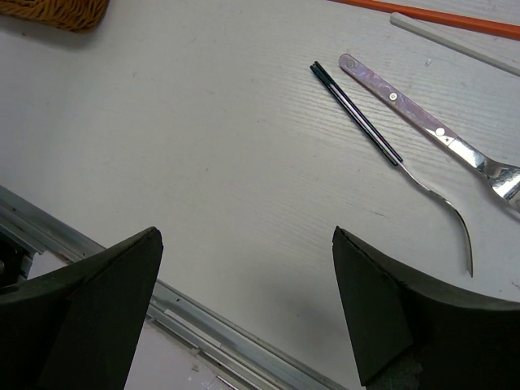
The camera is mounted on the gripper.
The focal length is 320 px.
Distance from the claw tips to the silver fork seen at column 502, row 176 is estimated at 21 centimeters.
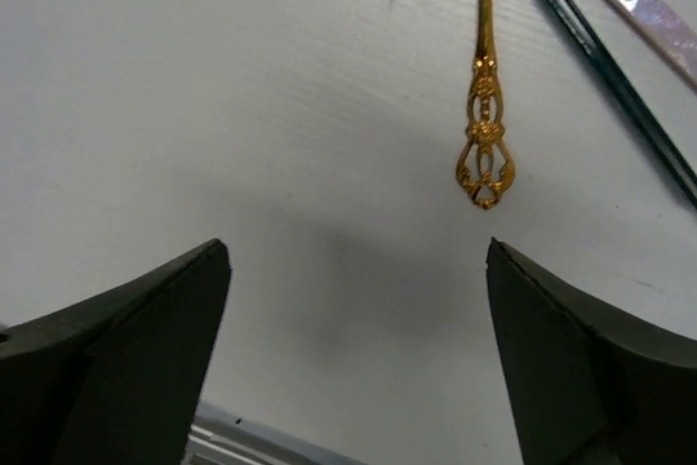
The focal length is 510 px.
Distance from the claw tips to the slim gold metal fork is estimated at 10 centimeters.
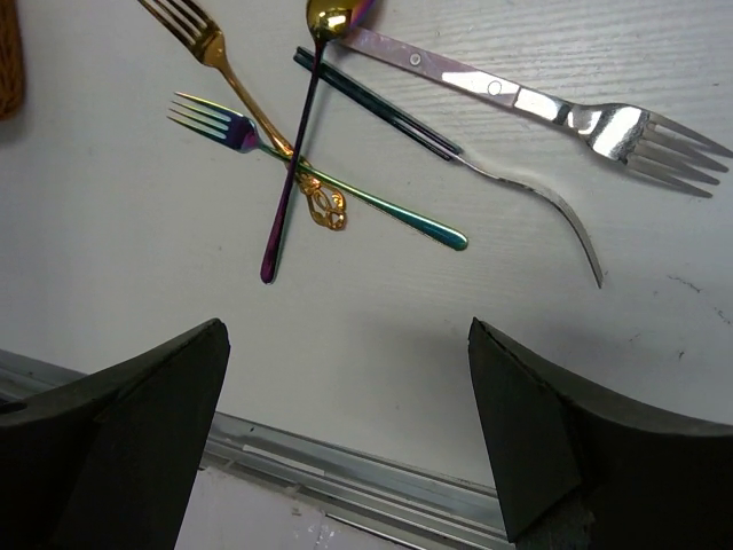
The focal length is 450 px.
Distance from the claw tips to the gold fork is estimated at 26 centimeters.
